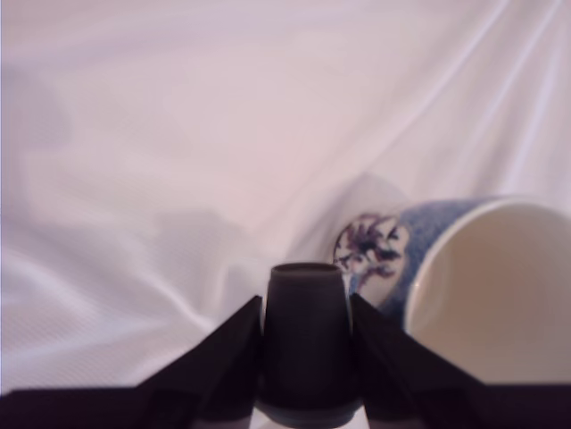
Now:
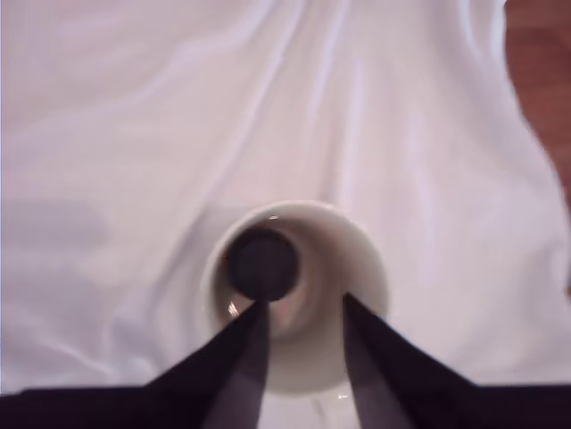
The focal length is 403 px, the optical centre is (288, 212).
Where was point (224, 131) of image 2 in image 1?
[396, 93]
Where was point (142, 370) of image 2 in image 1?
hidden
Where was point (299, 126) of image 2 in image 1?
[473, 111]
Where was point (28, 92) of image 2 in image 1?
out of view
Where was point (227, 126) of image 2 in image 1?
[400, 88]
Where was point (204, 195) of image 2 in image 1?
[356, 161]
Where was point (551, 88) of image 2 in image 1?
out of view
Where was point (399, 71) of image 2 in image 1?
out of view
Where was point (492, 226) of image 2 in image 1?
out of view
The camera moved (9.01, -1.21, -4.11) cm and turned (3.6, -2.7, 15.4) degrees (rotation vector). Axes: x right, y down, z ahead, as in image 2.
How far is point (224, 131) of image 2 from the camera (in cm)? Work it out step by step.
Same point in image 1: (396, 93)
Lens distortion: small
With the camera's turn undone = (396, 93) rotated by (-3.6, 2.7, -15.4) degrees = (382, 92)
Parallax in x = 382 − 224 = 158 px
Pixels from centre = 382 − 288 = 94 px
Depth = (focal length × move right − pixels from centre × move ahead) ÷ parallax = (403 × 9.01 − 94 × (-4.11)) ÷ 158 = (3631.03 − (-386.34)) ÷ 158 = 4017.37 ÷ 158 = 25.4 cm
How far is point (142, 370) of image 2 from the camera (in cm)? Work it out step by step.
Same point in image 1: hidden, so can't triangulate
Estimated depth ≈ 23.4 cm
